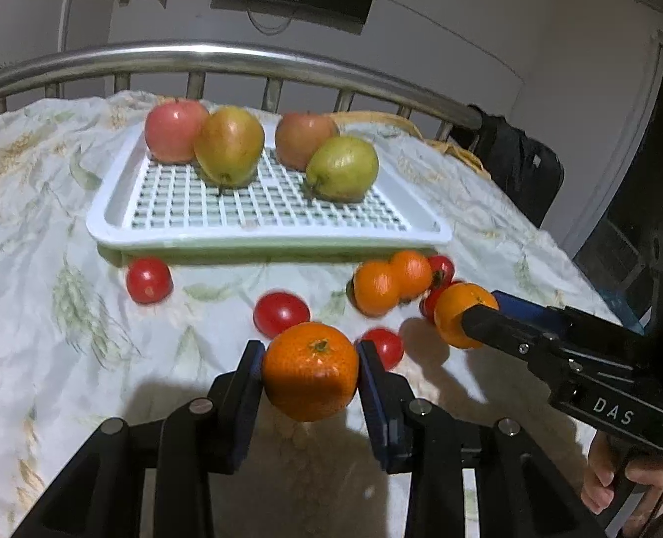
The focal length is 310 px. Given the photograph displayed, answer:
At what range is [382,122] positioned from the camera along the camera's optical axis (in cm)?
56.4

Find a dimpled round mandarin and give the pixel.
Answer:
[311,377]

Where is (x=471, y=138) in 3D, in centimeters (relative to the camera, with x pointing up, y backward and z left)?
(34.8, -70.4, -38.1)

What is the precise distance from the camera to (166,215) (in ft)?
0.719

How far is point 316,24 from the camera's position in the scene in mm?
1166

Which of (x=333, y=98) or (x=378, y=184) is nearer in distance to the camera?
(x=378, y=184)

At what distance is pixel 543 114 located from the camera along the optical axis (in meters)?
1.627

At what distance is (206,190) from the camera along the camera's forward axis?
0.857 ft

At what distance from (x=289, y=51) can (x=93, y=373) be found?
541 mm

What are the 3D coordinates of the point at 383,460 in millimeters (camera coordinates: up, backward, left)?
(-52, -71, -15)

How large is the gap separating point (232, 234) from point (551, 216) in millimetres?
2274

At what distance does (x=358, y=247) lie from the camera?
0.759ft

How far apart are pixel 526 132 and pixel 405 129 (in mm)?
1965

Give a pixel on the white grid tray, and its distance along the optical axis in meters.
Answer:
(264, 234), 0.195 meters

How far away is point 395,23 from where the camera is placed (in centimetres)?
124.3

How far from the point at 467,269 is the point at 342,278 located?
0.515ft

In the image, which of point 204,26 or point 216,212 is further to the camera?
point 204,26

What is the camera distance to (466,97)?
1.700 meters
